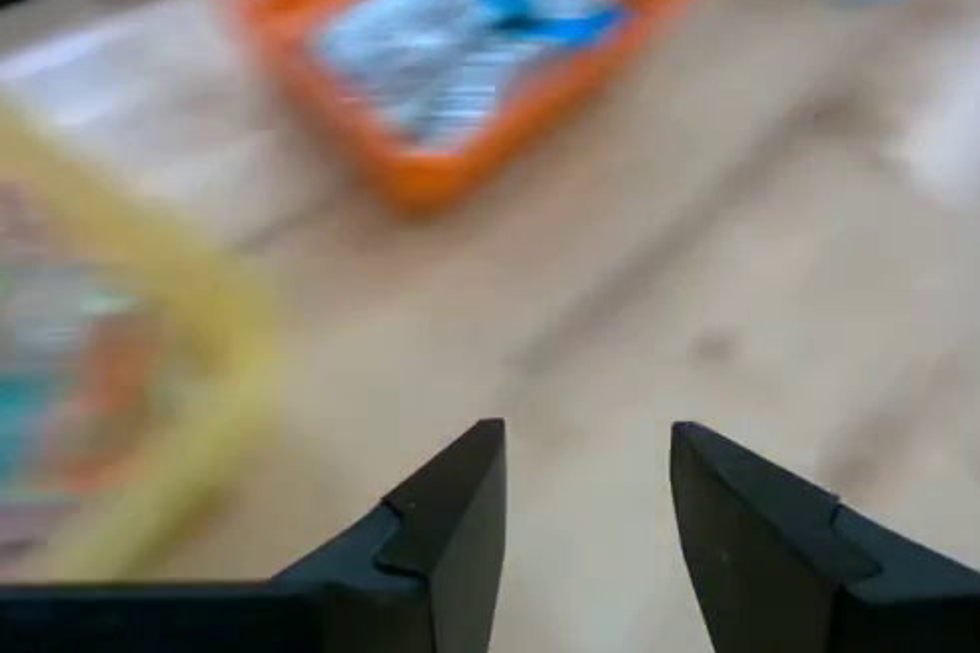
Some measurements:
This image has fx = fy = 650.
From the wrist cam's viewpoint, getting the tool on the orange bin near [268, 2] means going up.
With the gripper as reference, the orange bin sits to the left.
